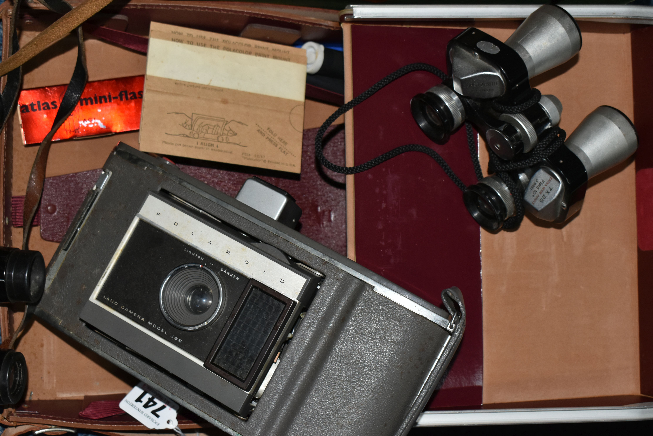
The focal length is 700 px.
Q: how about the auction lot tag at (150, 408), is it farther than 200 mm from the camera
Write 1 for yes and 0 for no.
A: 1
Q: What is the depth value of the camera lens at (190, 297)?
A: 370 mm.
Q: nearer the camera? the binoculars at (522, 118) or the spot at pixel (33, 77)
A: The binoculars at (522, 118).
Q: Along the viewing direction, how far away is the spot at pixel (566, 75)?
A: 461 mm.
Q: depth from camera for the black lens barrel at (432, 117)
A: 437 mm.
